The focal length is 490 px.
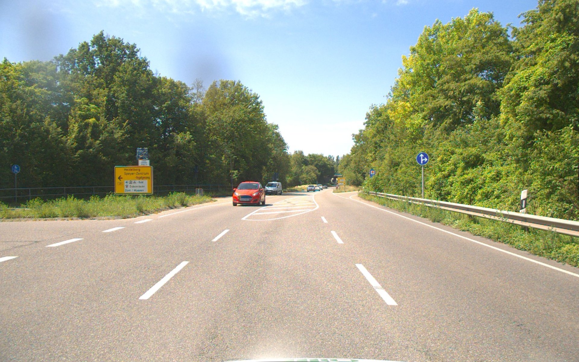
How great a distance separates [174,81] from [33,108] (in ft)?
57.5

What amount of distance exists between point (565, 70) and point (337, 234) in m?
9.15

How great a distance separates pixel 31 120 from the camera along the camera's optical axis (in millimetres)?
35862

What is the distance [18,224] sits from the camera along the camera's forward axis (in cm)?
1718

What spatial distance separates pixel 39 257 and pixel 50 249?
106 cm

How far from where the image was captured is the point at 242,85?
73.0 metres

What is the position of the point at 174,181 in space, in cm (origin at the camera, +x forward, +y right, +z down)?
(5331, -1313, 35)

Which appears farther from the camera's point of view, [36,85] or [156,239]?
[36,85]

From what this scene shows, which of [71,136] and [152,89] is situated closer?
[71,136]

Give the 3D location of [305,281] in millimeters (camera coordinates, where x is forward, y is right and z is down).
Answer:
(7280, 159, 1476)

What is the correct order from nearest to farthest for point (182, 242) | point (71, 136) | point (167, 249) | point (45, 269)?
point (45, 269)
point (167, 249)
point (182, 242)
point (71, 136)

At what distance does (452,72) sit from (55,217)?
23603mm

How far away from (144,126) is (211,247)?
3961 centimetres

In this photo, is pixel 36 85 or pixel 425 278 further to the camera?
pixel 36 85

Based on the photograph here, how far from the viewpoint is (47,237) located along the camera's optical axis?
12.8 metres

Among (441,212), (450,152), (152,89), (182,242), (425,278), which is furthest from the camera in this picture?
(152,89)

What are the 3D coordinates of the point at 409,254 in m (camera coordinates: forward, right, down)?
(10.14, 2.40, 1.52)

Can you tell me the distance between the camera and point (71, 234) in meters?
13.3

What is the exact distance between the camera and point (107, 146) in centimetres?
4210

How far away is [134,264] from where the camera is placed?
8.59 m

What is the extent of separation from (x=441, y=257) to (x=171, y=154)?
4399cm

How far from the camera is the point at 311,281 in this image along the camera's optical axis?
23.9 feet

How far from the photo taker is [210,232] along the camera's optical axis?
555 inches
